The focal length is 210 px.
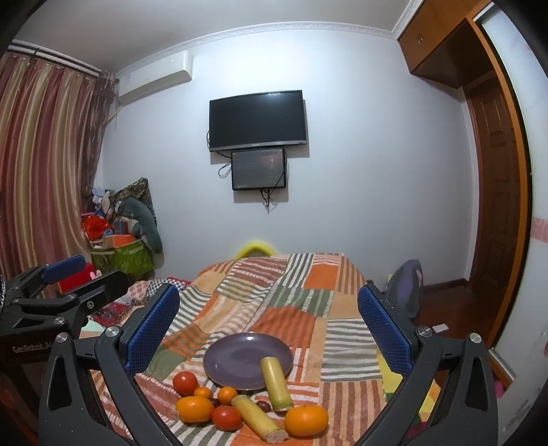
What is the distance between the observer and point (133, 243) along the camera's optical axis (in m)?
1.468

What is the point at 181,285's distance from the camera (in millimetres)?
1035

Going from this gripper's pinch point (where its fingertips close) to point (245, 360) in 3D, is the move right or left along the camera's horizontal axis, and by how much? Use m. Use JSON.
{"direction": "left", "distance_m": 0.051}

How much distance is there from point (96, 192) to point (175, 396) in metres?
2.085

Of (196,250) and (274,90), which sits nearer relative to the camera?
(274,90)

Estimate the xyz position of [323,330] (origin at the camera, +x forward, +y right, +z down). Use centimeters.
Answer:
(48.2, 14.1, 26.2)

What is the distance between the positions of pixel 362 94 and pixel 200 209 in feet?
5.207

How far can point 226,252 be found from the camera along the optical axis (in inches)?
65.09

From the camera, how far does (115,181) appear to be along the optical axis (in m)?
1.682

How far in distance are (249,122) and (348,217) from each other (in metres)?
1.001

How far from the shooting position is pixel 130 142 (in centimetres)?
160.1

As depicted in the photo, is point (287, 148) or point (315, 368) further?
point (287, 148)

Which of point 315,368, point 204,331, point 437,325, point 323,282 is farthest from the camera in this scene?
point 437,325

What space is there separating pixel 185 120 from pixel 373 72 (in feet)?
5.356

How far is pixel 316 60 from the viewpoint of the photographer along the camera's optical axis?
129.6 centimetres

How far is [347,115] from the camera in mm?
1359

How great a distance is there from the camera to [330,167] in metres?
1.447

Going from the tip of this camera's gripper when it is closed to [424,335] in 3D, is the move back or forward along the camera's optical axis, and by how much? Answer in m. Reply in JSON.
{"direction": "back", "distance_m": 0.070}

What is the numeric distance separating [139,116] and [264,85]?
1.221m

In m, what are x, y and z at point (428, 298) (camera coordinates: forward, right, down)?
(1.393, 1.411, 0.628)

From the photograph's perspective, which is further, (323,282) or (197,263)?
(197,263)

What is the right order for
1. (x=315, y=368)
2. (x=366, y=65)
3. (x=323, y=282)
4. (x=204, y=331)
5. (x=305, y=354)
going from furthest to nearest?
(x=366, y=65) → (x=323, y=282) → (x=204, y=331) → (x=305, y=354) → (x=315, y=368)

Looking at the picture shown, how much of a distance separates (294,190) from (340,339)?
1.195 meters

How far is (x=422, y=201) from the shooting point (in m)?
1.384

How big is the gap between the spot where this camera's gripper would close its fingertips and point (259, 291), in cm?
62.3

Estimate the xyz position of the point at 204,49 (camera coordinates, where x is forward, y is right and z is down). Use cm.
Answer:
(137.0, -57.8, -163.1)

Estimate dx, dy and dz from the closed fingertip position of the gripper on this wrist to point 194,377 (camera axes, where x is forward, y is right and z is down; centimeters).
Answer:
(17.8, -13.9, 24.4)
